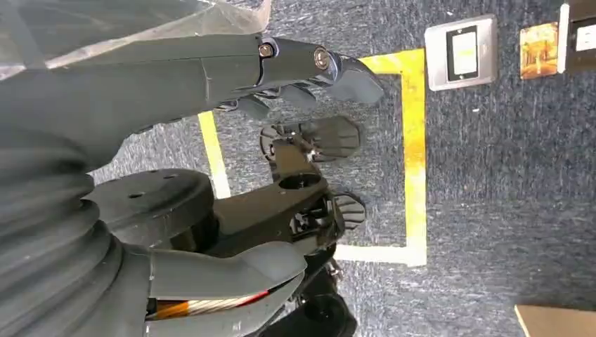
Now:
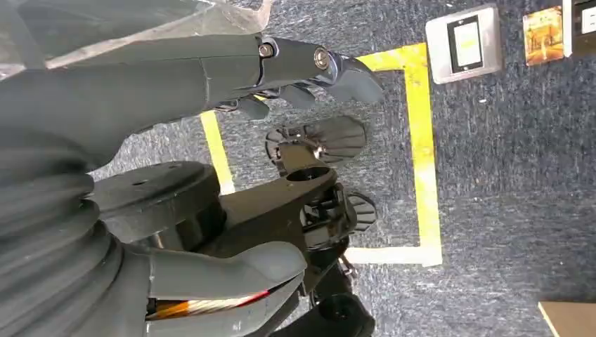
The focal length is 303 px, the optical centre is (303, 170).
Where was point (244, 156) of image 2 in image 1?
[239, 149]
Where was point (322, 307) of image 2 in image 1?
[307, 308]
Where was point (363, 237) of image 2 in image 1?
[352, 235]
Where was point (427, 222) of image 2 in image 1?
[414, 225]
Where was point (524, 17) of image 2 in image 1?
[522, 31]
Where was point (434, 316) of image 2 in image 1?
[416, 314]
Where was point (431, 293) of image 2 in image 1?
[414, 291]
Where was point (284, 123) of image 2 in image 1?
[279, 119]
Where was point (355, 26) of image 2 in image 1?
[355, 27]
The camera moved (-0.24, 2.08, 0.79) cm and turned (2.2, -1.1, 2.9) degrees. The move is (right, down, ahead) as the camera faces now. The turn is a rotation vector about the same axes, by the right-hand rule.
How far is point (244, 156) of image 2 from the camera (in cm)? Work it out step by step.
Match in image 1: (239, 149)
Lens distortion: small
Without the rotation = (239, 149) rotated by (-2.2, 1.1, -2.9) degrees = (244, 164)
Parallax in y = 164 - 156 = 8 px, too small to triangulate
Estimated depth: about 76.0 cm
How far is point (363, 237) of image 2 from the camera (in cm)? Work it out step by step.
Match in image 1: (352, 235)
Lens distortion: small
Without the rotation = (352, 235) rotated by (-2.2, 1.1, -2.9) degrees = (362, 245)
Parallax in y = 245 - 237 = 8 px, too small to triangulate
Estimated depth: about 71.9 cm
